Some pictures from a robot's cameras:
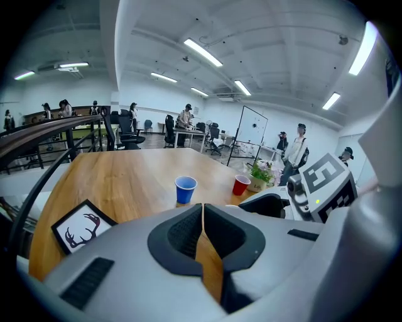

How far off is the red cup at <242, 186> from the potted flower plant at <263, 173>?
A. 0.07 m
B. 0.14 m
B
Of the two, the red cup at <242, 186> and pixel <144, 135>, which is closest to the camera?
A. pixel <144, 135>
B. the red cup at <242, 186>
B
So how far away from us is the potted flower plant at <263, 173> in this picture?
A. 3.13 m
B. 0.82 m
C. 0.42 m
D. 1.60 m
C
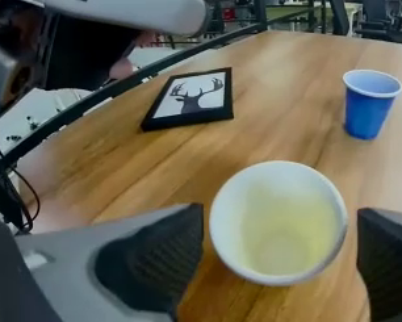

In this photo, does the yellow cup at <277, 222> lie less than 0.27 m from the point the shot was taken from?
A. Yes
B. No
A
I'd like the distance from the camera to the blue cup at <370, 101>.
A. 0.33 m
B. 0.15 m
B
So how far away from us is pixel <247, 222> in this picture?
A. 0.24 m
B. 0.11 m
B
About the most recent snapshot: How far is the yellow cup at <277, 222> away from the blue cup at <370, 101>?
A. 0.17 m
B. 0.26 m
A
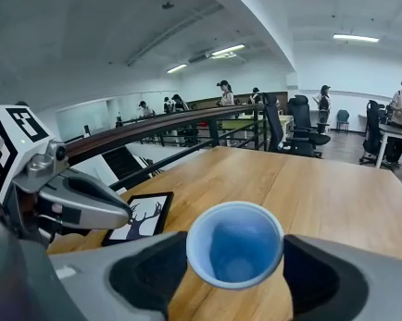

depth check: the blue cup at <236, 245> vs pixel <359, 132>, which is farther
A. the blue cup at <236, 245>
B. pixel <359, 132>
B
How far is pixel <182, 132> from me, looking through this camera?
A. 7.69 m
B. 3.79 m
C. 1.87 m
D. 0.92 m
B
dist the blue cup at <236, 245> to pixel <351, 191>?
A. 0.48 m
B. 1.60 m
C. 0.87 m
A
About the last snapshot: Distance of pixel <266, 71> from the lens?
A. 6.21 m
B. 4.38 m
B
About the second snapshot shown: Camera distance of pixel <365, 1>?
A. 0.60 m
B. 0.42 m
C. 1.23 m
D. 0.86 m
C
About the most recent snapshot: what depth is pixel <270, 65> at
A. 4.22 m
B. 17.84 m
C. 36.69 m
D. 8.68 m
A
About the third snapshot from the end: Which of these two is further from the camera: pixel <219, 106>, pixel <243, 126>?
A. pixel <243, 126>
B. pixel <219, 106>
B
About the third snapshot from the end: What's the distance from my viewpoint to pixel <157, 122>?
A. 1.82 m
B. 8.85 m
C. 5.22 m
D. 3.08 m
C
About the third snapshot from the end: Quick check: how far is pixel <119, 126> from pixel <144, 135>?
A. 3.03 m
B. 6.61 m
A
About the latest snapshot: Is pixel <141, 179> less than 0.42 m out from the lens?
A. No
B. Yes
A
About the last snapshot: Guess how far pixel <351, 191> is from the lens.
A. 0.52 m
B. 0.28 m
B
